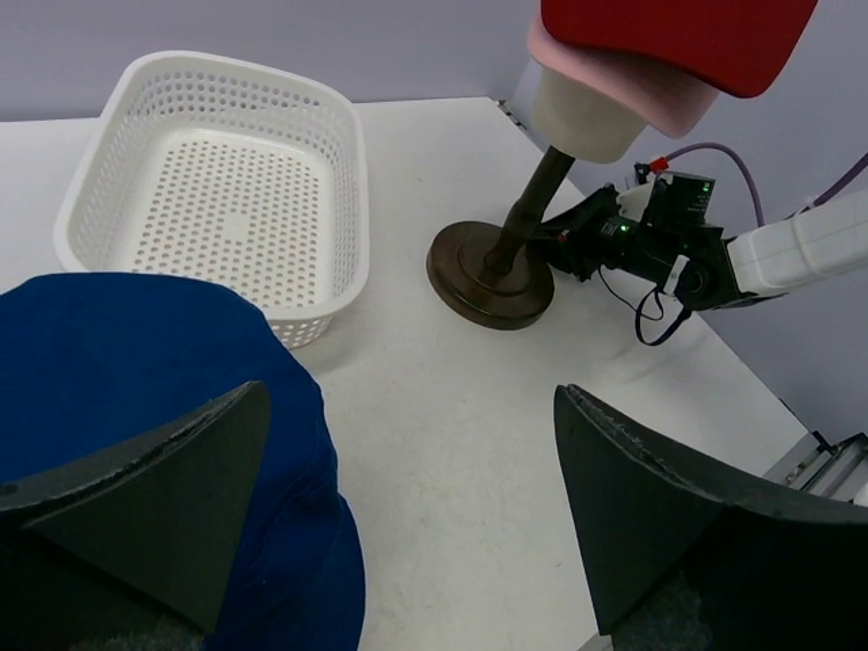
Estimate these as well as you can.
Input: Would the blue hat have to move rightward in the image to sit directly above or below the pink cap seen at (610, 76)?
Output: yes
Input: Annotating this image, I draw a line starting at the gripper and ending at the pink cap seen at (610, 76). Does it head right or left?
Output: right
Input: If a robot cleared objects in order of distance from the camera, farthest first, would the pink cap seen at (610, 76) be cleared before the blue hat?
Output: yes
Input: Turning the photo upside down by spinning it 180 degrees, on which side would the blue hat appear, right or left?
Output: right
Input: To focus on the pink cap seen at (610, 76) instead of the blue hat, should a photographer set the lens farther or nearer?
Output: farther
